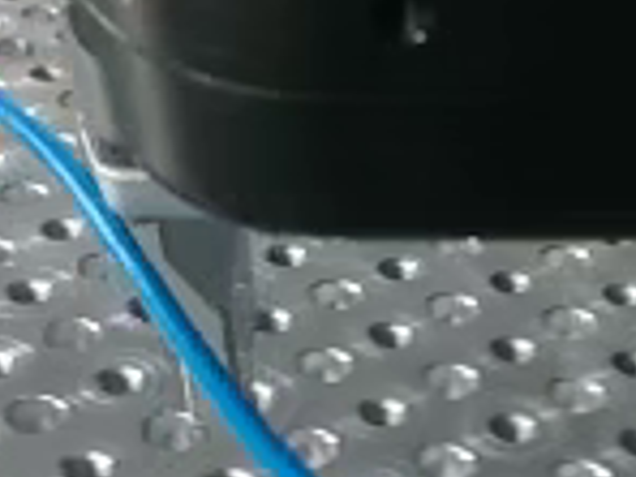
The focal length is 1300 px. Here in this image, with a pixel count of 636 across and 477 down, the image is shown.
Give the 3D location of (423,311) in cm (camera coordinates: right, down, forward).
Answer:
(1.8, 1.2, 22.0)

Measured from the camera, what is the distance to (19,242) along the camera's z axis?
231mm

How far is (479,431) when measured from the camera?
0.194 metres

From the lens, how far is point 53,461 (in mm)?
184

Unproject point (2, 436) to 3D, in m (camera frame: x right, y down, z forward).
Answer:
(-0.045, 0.028, 0.188)

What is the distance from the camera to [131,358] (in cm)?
20.5

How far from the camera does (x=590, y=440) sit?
19.4 cm

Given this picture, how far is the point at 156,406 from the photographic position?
0.643 feet

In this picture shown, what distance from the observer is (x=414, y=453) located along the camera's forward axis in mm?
189

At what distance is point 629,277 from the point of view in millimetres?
233

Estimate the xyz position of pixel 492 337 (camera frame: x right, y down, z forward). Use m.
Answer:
(0.029, 0.016, 0.215)

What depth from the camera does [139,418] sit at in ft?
0.633
